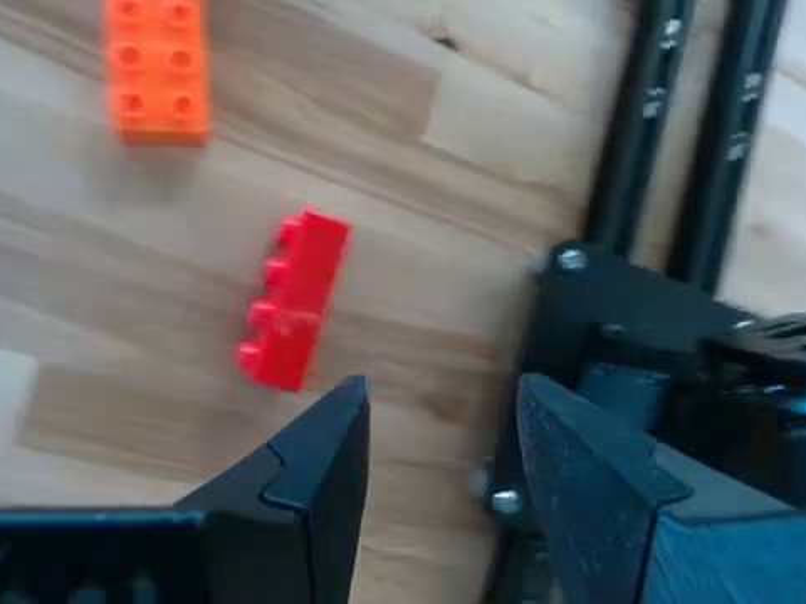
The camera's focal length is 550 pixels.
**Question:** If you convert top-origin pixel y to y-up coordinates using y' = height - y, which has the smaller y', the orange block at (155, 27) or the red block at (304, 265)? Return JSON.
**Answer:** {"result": "the red block"}

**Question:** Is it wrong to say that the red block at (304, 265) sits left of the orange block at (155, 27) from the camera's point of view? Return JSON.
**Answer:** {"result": "yes"}

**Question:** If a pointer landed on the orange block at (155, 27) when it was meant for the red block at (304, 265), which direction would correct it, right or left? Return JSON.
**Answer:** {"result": "right"}

